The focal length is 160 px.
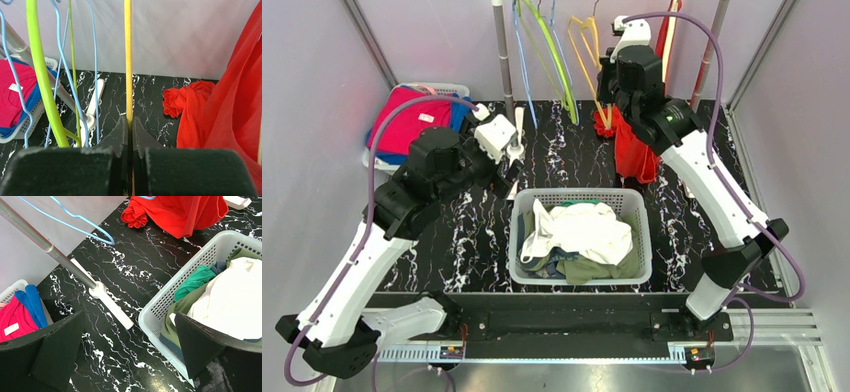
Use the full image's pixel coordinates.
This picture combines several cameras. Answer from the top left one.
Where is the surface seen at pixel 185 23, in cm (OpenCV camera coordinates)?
(14.6, -21.0, 43.8)

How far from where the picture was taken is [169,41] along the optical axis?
505 mm

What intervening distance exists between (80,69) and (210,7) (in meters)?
0.56

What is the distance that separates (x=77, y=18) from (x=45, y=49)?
9.87 inches

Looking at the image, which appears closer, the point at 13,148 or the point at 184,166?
the point at 184,166

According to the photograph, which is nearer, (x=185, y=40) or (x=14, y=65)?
(x=185, y=40)

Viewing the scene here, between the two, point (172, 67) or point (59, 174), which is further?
point (172, 67)

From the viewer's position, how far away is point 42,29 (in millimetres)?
546

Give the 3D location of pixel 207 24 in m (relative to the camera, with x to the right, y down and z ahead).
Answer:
(0.203, -0.203, 0.429)

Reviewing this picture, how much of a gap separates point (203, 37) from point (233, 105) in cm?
27.3

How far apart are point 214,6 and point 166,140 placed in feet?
1.33

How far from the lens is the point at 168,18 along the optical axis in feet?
1.42

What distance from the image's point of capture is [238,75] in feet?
0.99

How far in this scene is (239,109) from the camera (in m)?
0.28

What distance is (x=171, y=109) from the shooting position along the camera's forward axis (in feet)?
1.85

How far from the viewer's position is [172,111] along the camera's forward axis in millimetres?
563

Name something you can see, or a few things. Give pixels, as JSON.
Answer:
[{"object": "yellow hanger", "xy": [127, 61]}]

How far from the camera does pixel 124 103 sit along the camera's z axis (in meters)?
0.63
